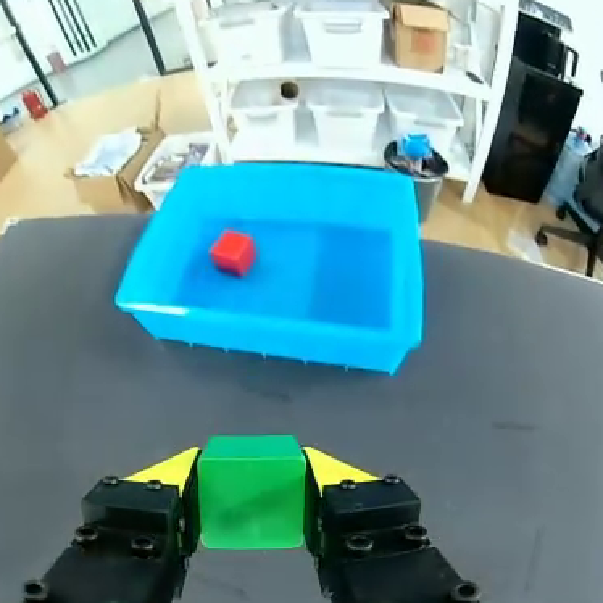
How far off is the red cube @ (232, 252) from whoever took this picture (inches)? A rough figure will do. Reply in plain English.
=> The red cube @ (232, 252) is at a depth of 12 inches.
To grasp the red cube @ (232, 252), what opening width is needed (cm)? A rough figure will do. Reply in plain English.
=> The estimated width of the red cube @ (232, 252) is 4 centimetres.
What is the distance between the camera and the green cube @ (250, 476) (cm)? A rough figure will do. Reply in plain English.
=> The depth of the green cube @ (250, 476) is 10 centimetres.
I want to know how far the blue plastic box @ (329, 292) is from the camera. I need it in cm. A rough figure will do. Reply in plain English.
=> Looking through the camera, the blue plastic box @ (329, 292) is about 30 centimetres away.
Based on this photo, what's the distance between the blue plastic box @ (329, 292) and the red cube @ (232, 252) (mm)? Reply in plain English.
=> The red cube @ (232, 252) lies at a distance from the blue plastic box @ (329, 292) of about 94 millimetres.
